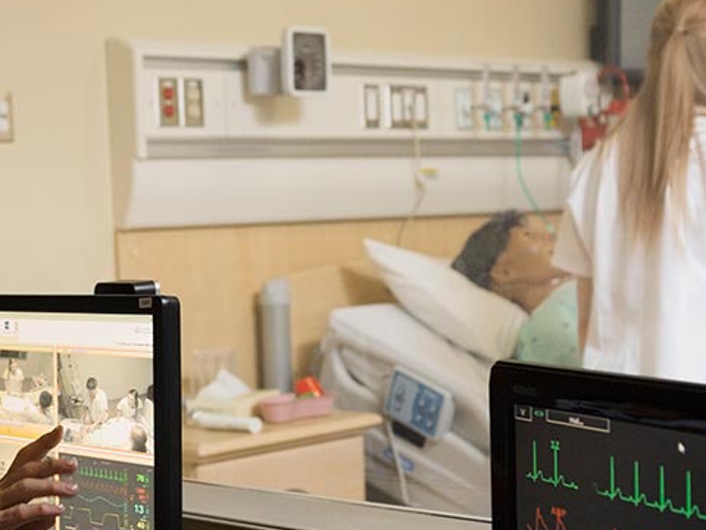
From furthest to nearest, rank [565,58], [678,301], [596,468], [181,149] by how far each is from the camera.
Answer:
[181,149]
[565,58]
[678,301]
[596,468]

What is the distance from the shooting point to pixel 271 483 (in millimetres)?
2767

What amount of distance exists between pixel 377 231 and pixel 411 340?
0.47m

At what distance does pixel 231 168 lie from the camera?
3.31 m

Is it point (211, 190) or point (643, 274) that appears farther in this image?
point (211, 190)

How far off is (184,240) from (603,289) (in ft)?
4.28

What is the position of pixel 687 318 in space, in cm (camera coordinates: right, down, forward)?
(49, 8, 206)

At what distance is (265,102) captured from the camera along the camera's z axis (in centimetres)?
334

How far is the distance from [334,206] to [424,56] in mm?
425

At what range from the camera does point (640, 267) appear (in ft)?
7.02

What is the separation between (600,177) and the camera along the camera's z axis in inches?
87.7

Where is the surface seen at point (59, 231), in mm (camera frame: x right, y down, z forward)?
(-613, -70, 3026)

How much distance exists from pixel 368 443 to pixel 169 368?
1.76m

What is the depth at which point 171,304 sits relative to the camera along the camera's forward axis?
129 centimetres

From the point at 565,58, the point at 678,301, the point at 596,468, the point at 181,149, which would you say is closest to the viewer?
the point at 596,468

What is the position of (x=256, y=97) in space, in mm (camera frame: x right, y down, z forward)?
(-223, -388, 3318)

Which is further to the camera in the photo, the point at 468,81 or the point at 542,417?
the point at 468,81

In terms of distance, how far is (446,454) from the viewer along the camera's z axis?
2890 mm

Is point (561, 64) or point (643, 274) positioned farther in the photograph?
point (561, 64)

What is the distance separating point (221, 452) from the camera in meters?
2.66

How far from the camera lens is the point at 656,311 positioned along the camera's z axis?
211 cm

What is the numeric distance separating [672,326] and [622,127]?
1.09ft

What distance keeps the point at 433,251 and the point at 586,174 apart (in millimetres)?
1155
